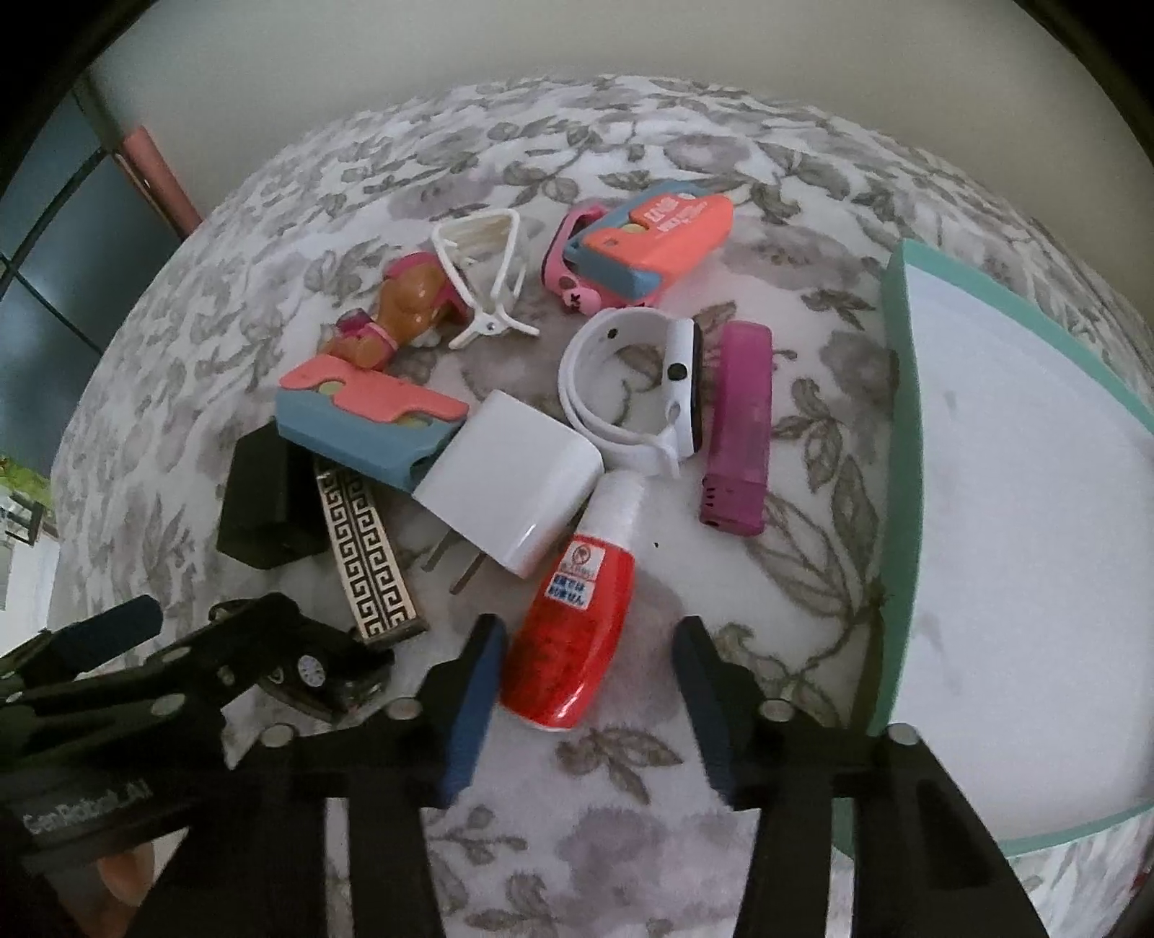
Could you tell me the width of the red glue bottle, in inches? Round it. Leave out the unit.
=> 1
What's the depth of the white charger in this frame, in inches? Round it. Leave out the unit.
=> 5
Planning a pinch grasp: is the white charger narrower than the 3 inches finger gap? Yes or no?
=> Yes
